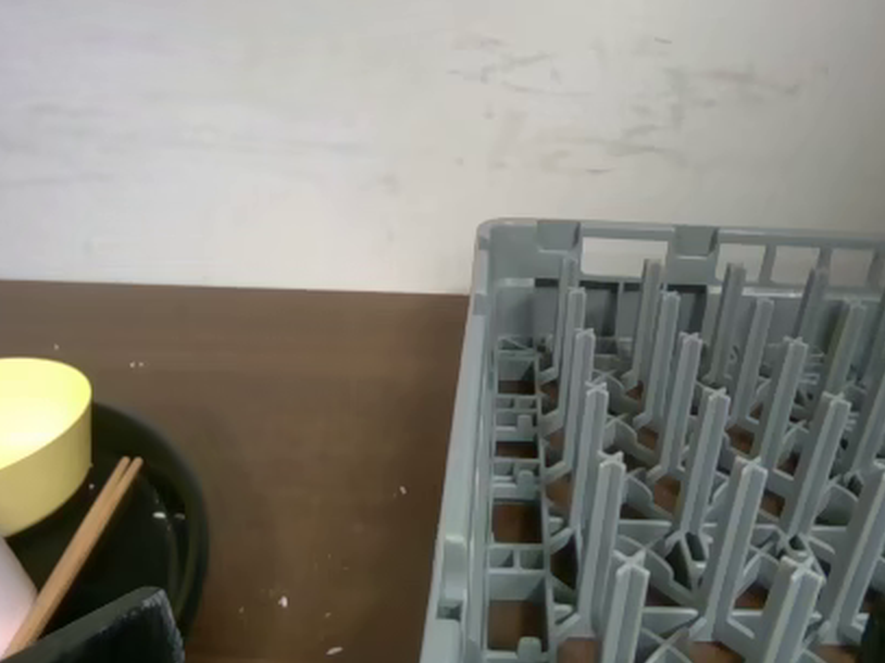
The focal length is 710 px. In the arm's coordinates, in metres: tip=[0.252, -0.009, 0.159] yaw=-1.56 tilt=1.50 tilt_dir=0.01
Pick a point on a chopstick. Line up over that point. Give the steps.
Chopstick: at (83, 548)
Spot straight below the gripper: below the picture
Gap right in the picture ≈ -0.191 m
Gap up in the picture ≈ 0.174 m
Picture right, in the arm's axes = (cos(yaw), sin(yaw)) = (cos(-1.56), sin(-1.56)) = (0.011, -1.000)
Picture up, in the arm's axes = (-sin(yaw), cos(yaw)) = (1.000, 0.011)
Move = gap right · picture right + gap up · picture up = -0.191 · (0.011, -1.000) + 0.174 · (1.000, 0.011) = (0.172, 0.193) m
New position = tip + move = (0.252, -0.009) + (0.172, 0.193) = (0.424, 0.184) m
Length of the move = √(0.172² + 0.193²) = 0.259 m
Lined up before moving (within 0.02 m)? 0.259 ≥ 0.02, so no
